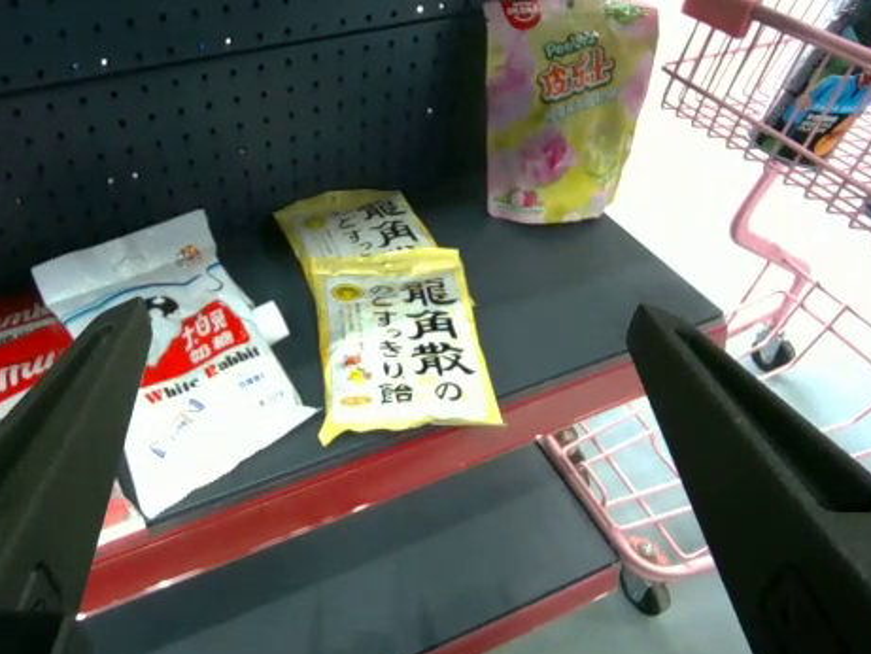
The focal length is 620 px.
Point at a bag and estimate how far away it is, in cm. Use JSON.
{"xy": [567, 53], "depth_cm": 55.0}
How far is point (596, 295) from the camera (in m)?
0.56
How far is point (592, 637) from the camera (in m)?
0.84
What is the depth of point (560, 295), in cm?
55.5
